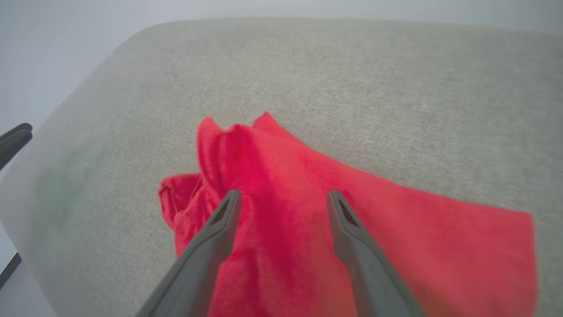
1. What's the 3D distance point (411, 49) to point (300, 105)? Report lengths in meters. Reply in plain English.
The actual distance between point (411, 49) and point (300, 105) is close to 0.136 meters.
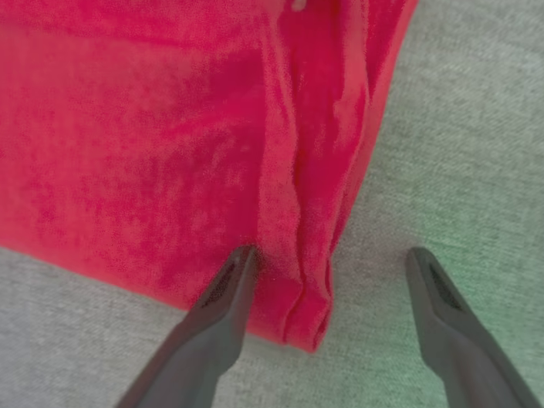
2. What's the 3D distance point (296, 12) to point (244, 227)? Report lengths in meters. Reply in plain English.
The actual distance between point (296, 12) and point (244, 227) is close to 0.054 meters.
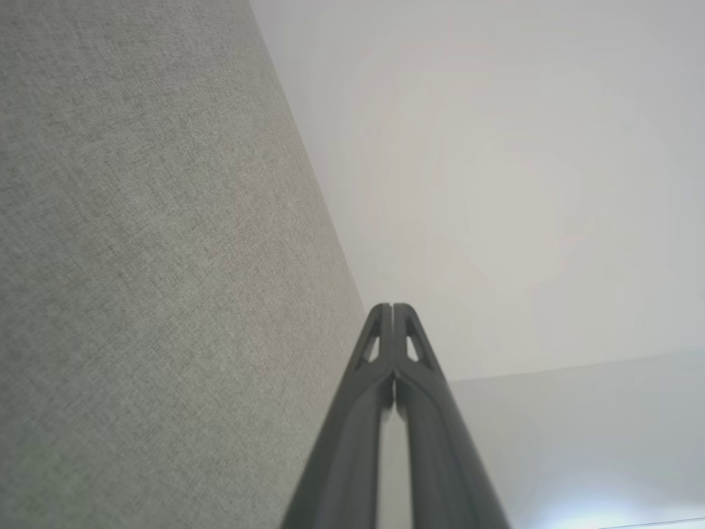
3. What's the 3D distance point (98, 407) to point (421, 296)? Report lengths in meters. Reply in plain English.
The actual distance between point (98, 407) and point (421, 296) is close to 0.610 meters.
